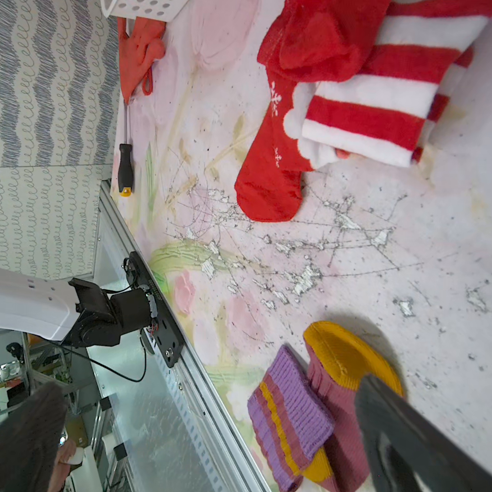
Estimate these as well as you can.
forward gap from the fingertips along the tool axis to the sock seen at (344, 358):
10cm
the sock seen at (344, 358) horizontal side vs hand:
right
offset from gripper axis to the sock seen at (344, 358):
right 10cm; down 10cm
